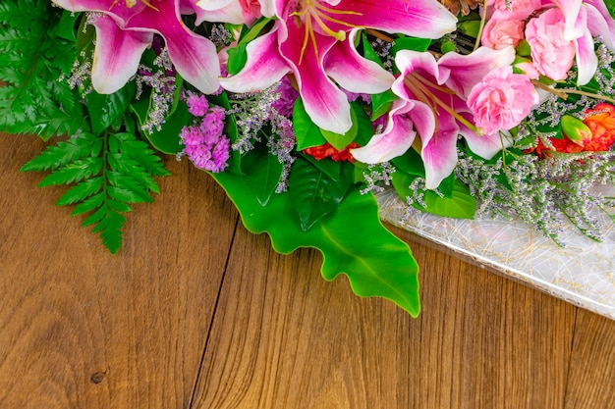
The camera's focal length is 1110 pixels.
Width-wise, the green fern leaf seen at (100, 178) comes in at 9.9 centimetres.
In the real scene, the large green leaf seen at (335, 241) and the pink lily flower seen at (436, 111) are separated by 13.7 centimetres, point to point.
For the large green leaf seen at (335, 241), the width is 7.2 centimetres.
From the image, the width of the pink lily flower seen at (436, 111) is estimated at 11.4 centimetres.
